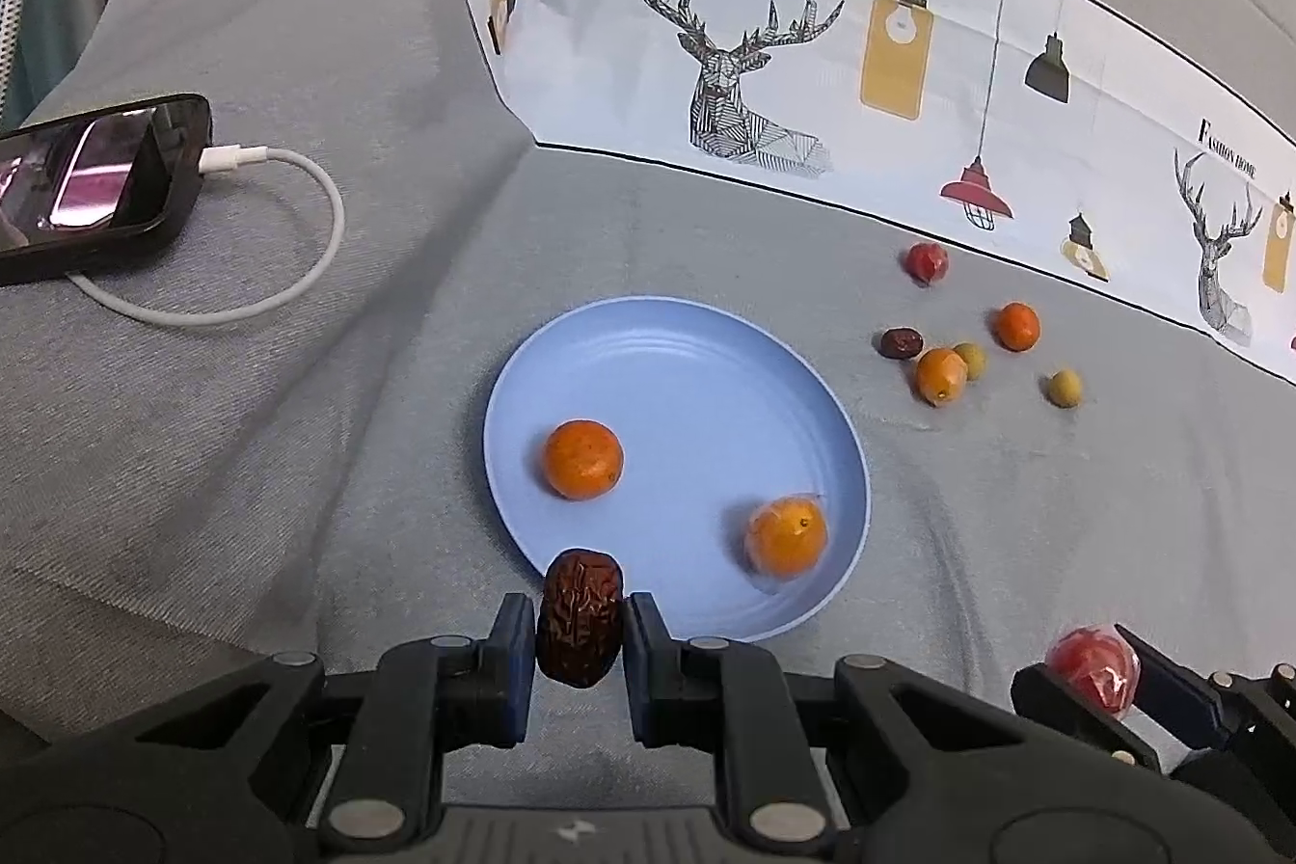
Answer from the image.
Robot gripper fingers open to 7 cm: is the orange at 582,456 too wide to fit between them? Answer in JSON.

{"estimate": false}

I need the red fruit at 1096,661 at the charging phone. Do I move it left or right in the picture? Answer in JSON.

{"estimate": "left"}

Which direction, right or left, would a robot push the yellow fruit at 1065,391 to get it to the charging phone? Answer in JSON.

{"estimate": "left"}

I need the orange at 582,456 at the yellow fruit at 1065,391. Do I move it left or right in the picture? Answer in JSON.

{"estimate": "right"}

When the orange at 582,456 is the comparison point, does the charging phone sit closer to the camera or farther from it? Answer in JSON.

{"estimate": "closer"}

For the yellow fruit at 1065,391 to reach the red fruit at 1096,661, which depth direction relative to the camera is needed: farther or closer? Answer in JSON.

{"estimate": "closer"}

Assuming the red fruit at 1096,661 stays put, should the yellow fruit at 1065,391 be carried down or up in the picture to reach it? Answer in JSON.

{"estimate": "down"}

